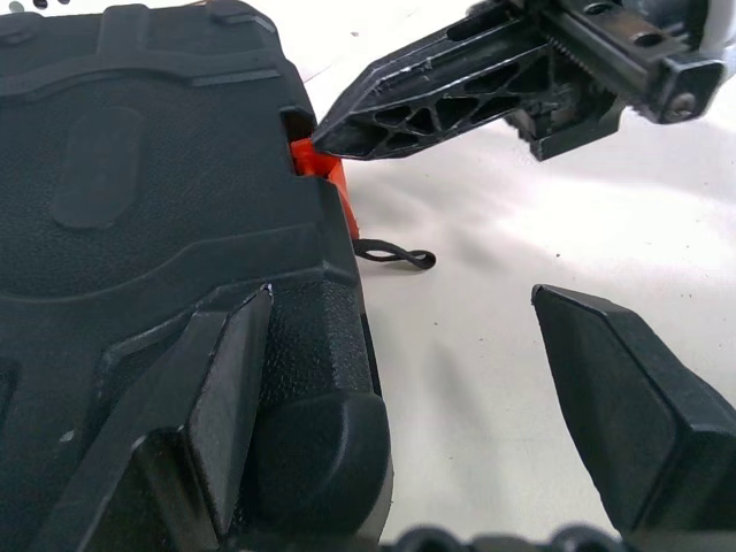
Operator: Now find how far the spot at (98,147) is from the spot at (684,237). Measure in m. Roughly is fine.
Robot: About 0.22 meters, straight-line.
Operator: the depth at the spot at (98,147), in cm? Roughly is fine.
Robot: About 13 centimeters from the camera.
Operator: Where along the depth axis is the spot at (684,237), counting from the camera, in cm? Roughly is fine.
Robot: Estimated at 19 centimeters.
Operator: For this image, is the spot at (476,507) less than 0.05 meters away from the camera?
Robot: No.
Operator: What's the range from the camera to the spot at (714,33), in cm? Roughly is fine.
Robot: Roughly 11 centimeters from the viewpoint.
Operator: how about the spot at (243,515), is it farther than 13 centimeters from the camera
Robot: No.
